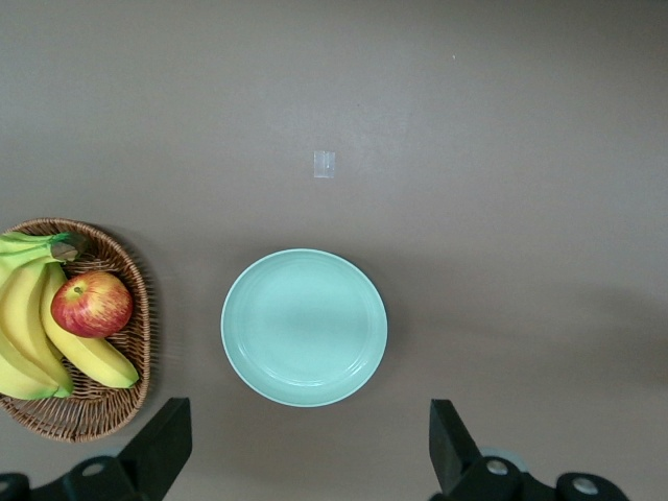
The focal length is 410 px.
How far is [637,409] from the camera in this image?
50.6cm

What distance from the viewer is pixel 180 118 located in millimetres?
467

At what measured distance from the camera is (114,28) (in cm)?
45.4

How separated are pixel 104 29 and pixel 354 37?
0.28m

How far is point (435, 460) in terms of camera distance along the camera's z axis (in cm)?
14.2

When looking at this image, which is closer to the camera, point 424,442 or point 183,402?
point 183,402

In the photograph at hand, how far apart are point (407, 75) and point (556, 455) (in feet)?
1.67

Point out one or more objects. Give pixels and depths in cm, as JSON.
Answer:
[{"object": "red-yellow apple", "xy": [92, 305], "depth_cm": 43.2}]

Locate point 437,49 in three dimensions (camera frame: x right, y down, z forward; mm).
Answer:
(111, -228, 446)

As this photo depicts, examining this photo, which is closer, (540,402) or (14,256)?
(14,256)

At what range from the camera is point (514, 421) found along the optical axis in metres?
0.51

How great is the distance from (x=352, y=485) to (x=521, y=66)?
558 millimetres

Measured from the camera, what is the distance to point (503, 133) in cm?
45.7

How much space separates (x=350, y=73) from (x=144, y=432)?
16.76 inches

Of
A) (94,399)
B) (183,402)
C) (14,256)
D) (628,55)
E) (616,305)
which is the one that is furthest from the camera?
(94,399)

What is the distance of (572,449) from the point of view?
51.8 cm

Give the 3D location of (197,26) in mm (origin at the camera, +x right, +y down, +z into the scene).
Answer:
(-157, -257, 451)

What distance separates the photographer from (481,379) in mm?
507
